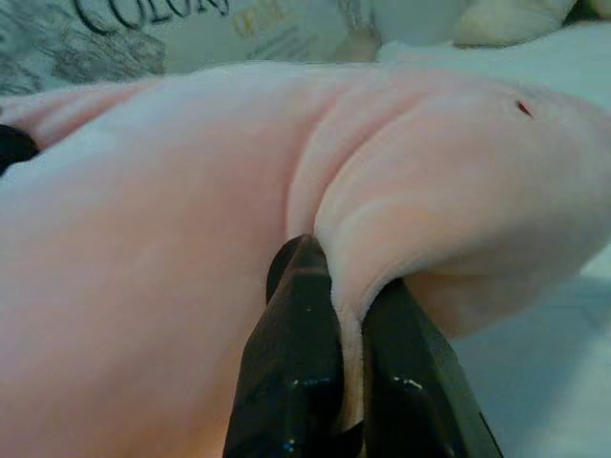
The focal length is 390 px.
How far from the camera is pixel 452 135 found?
0.090 meters

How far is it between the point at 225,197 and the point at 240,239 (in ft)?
0.043

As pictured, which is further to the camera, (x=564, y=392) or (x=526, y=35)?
(x=526, y=35)

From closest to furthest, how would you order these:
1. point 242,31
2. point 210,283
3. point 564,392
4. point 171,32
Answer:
point 210,283, point 564,392, point 171,32, point 242,31

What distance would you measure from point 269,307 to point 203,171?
6.0 cm

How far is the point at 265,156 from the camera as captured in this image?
118 millimetres

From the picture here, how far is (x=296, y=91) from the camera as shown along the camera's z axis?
5.12 inches

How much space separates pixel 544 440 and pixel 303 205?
22.8cm

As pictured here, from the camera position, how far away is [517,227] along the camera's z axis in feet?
0.272

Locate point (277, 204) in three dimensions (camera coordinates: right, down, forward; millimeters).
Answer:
(-7, -6, 113)

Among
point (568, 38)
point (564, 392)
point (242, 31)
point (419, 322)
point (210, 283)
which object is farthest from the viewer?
point (568, 38)

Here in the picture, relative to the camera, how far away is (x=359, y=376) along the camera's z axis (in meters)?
0.063

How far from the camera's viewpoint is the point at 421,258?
69mm

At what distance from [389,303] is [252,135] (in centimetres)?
7.7

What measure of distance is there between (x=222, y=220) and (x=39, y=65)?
41.1cm

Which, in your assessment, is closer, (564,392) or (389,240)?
(389,240)

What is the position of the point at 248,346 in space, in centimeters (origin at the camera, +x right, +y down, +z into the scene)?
(-0.9, 1.9, 6.3)

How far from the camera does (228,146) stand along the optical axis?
0.119 m

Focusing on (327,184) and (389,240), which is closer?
(389,240)

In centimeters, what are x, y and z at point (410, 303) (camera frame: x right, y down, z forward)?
(1.7, 1.3, 6.3)

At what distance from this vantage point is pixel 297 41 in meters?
0.784

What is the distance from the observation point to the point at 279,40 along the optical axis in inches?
28.85

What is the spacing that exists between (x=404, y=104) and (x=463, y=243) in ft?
0.180
